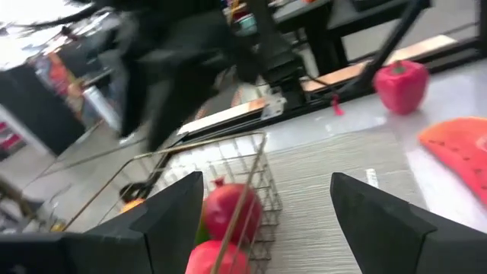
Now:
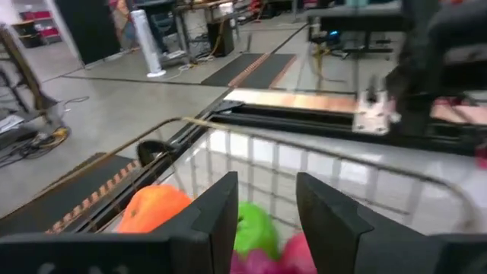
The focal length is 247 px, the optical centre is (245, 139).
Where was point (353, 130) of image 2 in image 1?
[261, 119]
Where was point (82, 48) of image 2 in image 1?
[49, 142]
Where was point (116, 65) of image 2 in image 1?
[87, 144]
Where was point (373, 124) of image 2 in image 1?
[272, 110]
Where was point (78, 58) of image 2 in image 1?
[49, 153]
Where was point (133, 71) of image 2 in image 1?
[105, 143]
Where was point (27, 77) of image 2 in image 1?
[6, 190]
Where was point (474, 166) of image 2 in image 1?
[334, 110]
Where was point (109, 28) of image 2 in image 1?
[67, 114]
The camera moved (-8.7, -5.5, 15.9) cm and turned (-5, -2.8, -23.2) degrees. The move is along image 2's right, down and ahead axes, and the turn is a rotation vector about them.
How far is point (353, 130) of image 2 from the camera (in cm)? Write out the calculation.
In image 1: (261, 119)
Lens distortion: small
Without the rotation = (261, 119) rotated by (5, 2.8, 23.2) degrees = (284, 108)
Disparity in x = 284 - 353 = -69 px
Pixels from centre = 284 - 245 = 39 px
Depth = (focal length × move right - pixels from centre × move ahead) / disparity = (247 × (-8.7) - 39 × 15.9) / (-69) = (-2148.9 - 620.1) / (-69) = -2769 / (-69) = 40.1 cm
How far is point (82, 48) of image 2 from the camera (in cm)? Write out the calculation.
In image 1: (49, 142)
Lens distortion: small
Without the rotation = (49, 142) rotated by (5, 2.8, 23.2) degrees = (83, 48)
Disparity in x = 83 - 82 = 1 px, too small to triangulate
Estimated depth ≈ 446.3 cm
